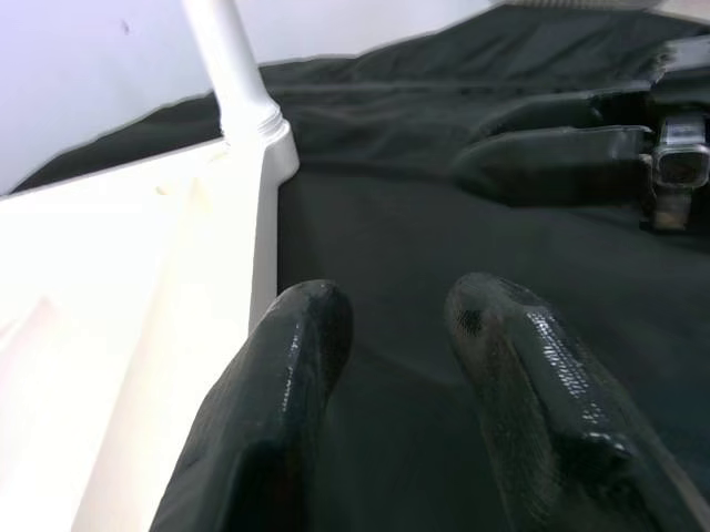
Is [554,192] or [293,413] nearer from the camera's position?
[293,413]

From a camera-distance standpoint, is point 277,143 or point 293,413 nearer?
point 293,413

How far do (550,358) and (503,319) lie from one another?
0.011 meters

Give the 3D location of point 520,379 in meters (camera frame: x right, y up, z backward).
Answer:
(0.023, -0.016, -0.064)

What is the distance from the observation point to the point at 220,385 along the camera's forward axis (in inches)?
2.55

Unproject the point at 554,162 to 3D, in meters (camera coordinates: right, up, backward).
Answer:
(0.064, 0.035, -0.148)

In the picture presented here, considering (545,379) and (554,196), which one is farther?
(554,196)

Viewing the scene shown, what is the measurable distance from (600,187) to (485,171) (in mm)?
38

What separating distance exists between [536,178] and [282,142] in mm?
242

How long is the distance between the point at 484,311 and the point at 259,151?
29.1 cm

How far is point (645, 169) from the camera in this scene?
136 mm

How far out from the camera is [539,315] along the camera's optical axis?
0.070 m

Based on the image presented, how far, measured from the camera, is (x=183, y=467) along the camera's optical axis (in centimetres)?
5.8

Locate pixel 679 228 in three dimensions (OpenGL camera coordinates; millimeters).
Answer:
(102, 12, -143)

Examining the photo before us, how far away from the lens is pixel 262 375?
0.206 feet

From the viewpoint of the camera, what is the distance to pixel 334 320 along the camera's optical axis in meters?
0.087

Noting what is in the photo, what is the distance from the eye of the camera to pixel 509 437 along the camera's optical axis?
0.069 m

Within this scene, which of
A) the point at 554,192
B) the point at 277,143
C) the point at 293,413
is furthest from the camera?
the point at 277,143

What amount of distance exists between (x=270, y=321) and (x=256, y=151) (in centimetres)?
28.7

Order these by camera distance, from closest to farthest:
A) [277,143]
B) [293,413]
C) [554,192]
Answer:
[293,413], [554,192], [277,143]

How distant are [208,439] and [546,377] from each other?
0.045 meters

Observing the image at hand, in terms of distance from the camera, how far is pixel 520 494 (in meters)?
0.066

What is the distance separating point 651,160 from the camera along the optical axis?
13.3 centimetres
